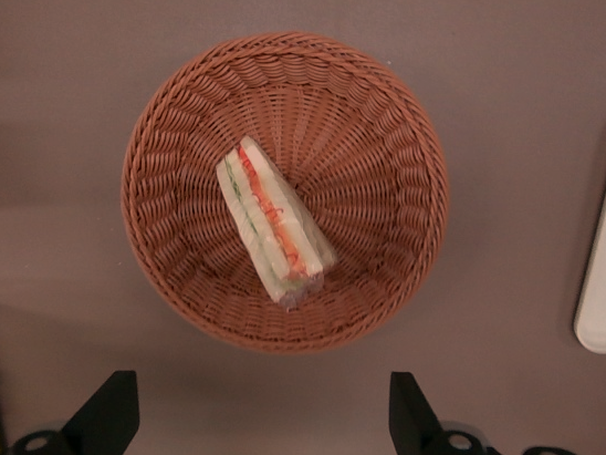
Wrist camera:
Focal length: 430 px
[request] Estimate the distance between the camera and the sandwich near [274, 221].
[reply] 0.345 m
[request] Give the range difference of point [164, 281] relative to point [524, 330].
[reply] -0.068 m
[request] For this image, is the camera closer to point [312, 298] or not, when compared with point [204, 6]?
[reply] no
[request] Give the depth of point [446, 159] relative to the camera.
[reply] 0.426 m
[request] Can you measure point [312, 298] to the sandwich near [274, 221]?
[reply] 0.137 m
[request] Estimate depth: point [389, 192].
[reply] 0.423 m
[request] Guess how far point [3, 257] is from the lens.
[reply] 0.462 m
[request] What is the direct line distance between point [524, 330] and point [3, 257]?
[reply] 0.581 m
